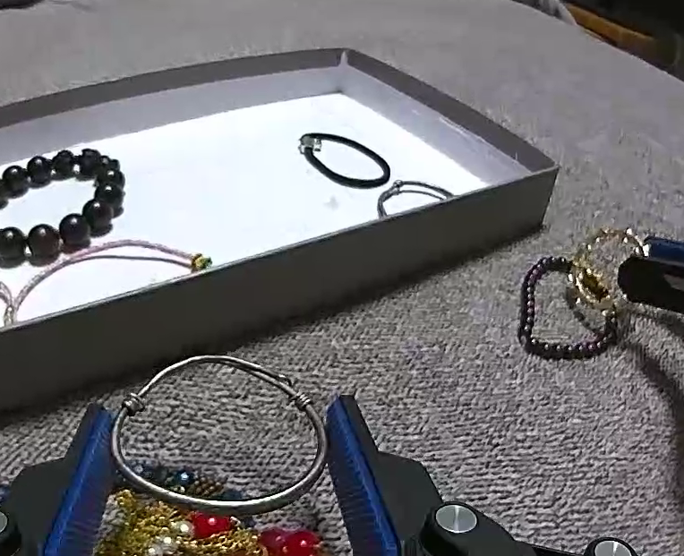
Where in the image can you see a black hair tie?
(346, 161)

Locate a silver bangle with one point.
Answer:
(220,441)

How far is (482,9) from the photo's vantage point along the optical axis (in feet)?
2.561

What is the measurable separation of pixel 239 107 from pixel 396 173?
0.384 ft

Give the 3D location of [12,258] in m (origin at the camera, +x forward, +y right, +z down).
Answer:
(0.204, -0.138, -0.009)

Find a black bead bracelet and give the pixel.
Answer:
(42, 204)

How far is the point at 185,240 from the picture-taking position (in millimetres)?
234

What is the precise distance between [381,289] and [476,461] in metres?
0.083

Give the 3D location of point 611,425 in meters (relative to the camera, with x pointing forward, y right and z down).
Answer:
(0.177, 0.099, 0.051)

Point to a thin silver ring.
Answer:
(411, 194)

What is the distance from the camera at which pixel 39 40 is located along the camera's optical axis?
17.86 inches

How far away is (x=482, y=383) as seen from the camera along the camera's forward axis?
0.186 meters

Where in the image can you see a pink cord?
(98,260)

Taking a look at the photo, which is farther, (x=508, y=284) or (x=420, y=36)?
(x=420, y=36)

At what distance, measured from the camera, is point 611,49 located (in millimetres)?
750

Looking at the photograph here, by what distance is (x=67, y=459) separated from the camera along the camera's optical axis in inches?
3.49

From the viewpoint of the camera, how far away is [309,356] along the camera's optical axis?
18.6cm

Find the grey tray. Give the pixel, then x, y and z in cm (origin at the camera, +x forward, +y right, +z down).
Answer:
[224,306], at (17.3, -3.7, 0.9)

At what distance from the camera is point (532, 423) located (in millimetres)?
174

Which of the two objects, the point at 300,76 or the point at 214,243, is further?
the point at 300,76

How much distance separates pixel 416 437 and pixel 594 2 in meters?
1.705

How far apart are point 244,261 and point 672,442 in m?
0.173

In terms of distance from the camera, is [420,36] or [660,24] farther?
[660,24]
